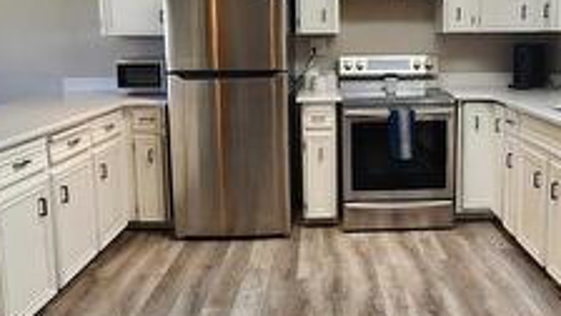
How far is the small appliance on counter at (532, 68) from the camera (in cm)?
384.1
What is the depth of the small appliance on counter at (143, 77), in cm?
366.6
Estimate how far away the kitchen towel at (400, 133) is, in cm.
331.6
